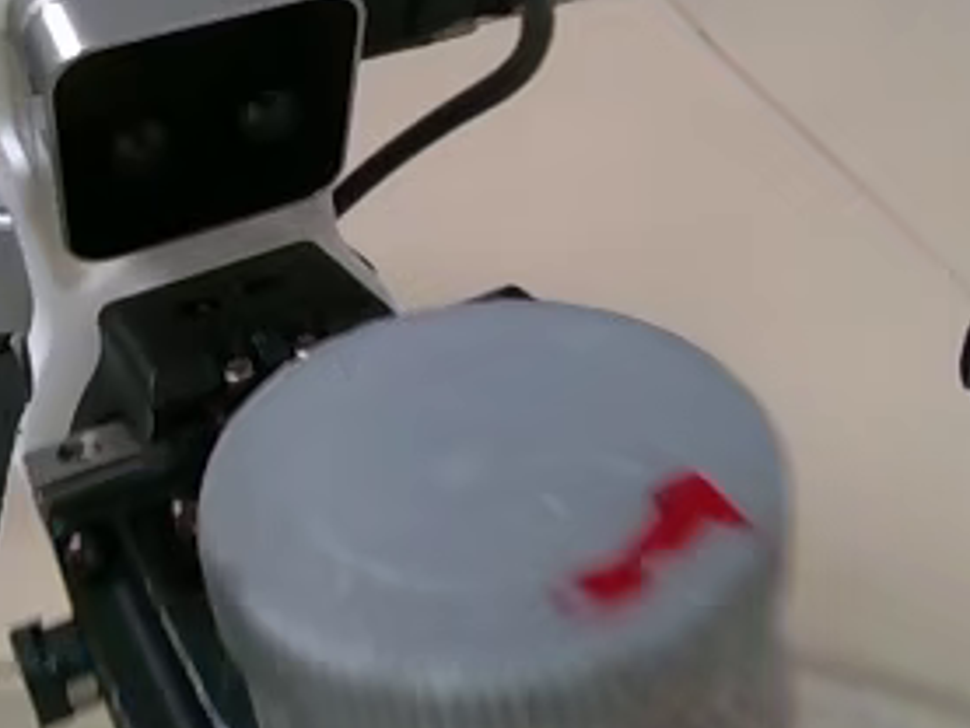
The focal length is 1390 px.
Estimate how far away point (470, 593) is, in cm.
9.9
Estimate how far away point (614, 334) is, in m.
0.12
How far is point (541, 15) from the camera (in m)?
0.23
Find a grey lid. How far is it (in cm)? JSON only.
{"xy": [428, 498], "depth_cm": 10.8}
